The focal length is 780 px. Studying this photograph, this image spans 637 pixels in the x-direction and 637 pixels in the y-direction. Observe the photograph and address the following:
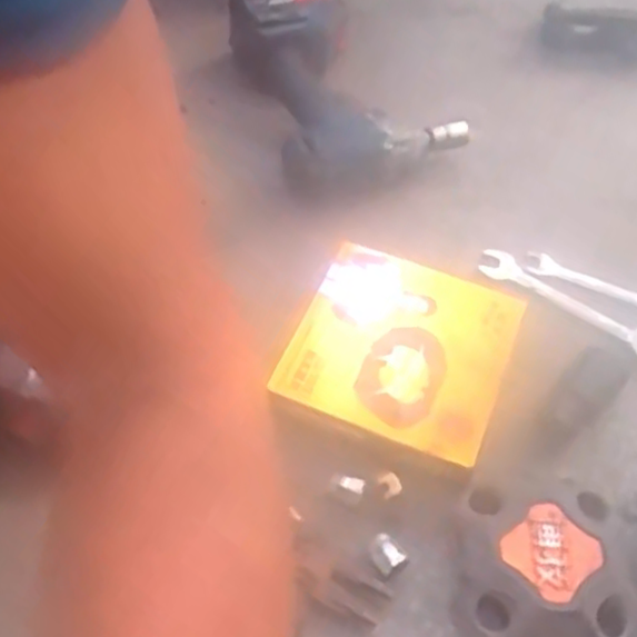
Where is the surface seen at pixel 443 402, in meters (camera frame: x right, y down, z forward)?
(0.086, 0.058, 0.538)

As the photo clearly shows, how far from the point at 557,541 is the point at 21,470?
350 mm

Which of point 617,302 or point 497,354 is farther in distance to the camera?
point 617,302

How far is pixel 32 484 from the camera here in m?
0.522

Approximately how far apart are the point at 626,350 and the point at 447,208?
19.6 centimetres

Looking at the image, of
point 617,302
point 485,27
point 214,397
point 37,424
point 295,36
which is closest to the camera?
point 214,397

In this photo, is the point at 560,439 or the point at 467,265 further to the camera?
the point at 467,265

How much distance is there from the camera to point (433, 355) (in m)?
0.557

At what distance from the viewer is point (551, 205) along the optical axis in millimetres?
671

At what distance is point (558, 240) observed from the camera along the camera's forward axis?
65.7 centimetres

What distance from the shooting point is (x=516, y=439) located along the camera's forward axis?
553 mm

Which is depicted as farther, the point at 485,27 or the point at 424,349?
the point at 485,27

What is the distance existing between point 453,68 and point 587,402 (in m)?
0.453

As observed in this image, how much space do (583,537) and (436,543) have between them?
3.53 inches

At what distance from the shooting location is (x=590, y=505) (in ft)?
1.637

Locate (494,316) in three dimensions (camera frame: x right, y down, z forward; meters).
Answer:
(0.130, -0.002, 0.579)

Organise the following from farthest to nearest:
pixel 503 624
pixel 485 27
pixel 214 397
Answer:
pixel 485 27 > pixel 503 624 > pixel 214 397

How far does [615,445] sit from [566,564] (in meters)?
0.119

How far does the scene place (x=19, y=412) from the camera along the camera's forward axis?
1.739 feet

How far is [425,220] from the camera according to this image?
0.692 m

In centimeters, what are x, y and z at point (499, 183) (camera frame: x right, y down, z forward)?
(16.1, -12.0, 69.1)

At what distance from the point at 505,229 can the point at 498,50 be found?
0.958 ft

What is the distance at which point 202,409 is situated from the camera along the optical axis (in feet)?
0.726
